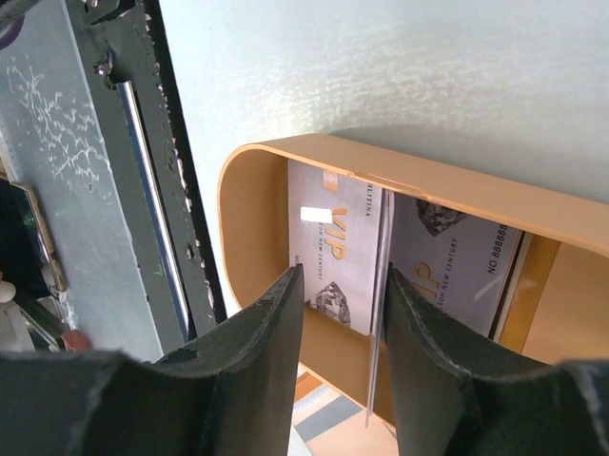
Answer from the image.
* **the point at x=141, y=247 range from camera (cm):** 40
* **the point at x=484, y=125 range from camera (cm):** 14
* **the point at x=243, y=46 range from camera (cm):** 22
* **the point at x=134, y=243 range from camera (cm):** 40
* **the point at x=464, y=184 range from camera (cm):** 13
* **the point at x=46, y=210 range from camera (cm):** 60
